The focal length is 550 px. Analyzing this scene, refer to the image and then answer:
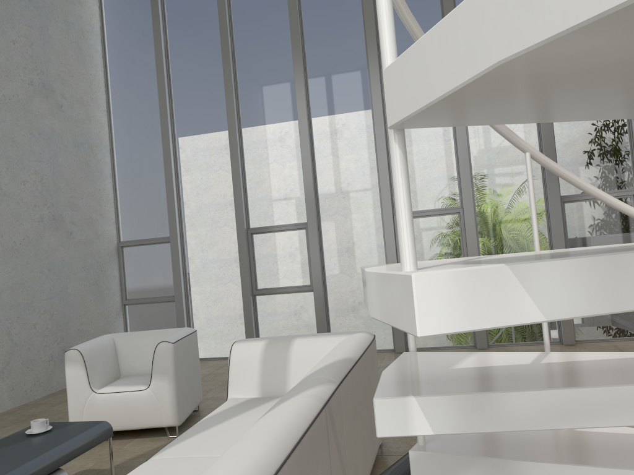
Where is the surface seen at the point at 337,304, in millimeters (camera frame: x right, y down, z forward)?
(251, 813, 6649)

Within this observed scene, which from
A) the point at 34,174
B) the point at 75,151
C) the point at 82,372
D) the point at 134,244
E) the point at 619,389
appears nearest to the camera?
the point at 619,389

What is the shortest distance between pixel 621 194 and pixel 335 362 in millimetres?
4767

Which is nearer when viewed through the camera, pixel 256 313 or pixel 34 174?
pixel 34 174

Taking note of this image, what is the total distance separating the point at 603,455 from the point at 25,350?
226 inches

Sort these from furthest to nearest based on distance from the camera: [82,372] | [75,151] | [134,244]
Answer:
[134,244], [75,151], [82,372]

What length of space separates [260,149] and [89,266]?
8.29 feet

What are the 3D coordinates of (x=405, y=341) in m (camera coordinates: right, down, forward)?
(1.03, 1.22, 6.43)

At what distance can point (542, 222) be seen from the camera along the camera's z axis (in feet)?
20.1

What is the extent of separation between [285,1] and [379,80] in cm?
162

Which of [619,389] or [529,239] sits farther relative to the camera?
[529,239]

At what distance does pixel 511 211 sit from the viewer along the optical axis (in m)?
6.21

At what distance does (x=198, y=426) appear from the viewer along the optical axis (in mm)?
2882

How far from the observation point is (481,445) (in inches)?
44.9

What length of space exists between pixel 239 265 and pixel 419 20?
12.1 feet

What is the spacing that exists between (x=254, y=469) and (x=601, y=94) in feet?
3.95

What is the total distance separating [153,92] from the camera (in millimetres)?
7235

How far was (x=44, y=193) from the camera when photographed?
6.03 meters

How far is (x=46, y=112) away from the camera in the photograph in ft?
20.3

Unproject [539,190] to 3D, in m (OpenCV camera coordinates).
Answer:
(2.49, -0.53, 6.15)

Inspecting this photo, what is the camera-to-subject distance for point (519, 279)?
1.71ft

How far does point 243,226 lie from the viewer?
681 centimetres

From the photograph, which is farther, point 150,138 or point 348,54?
point 150,138
